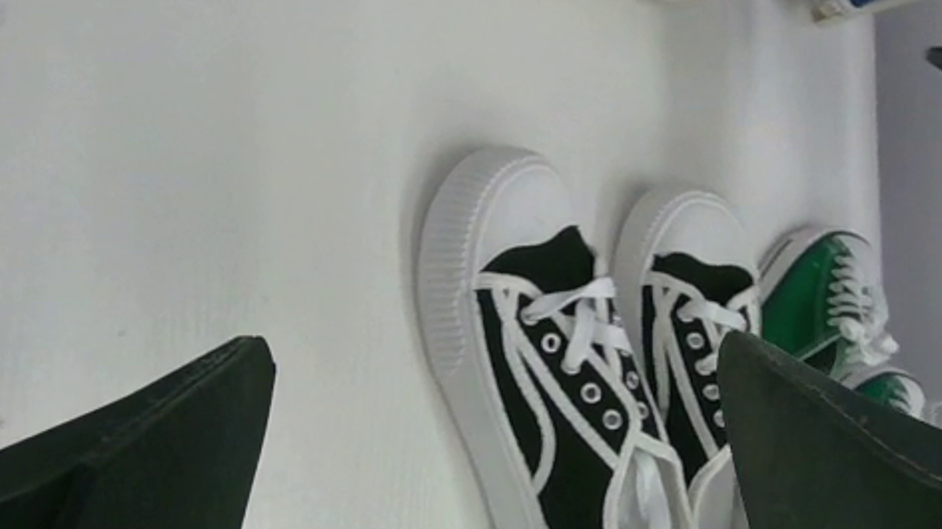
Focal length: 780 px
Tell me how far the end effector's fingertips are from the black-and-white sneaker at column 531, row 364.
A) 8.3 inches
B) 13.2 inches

A

